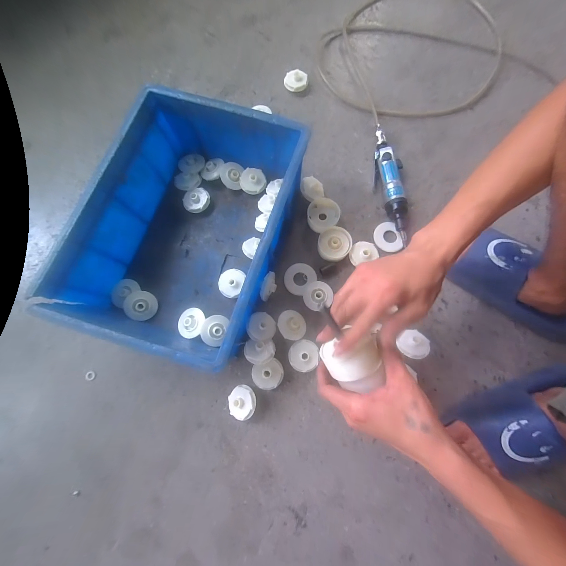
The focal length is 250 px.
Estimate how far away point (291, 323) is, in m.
0.448
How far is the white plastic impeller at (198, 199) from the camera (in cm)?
51.7
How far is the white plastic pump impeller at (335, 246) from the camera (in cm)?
49.1
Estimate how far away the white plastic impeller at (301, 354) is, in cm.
45.3
